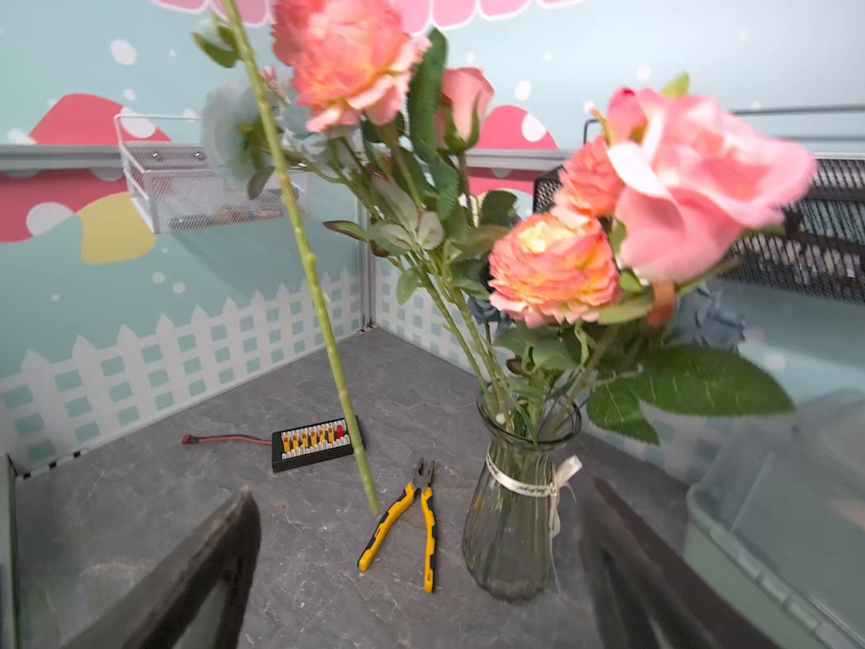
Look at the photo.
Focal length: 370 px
Relative to the gripper, the vase at x=513, y=525 is on the right.
Along the camera's viewing axis, the vase at x=513, y=525 is 37.5 cm out.
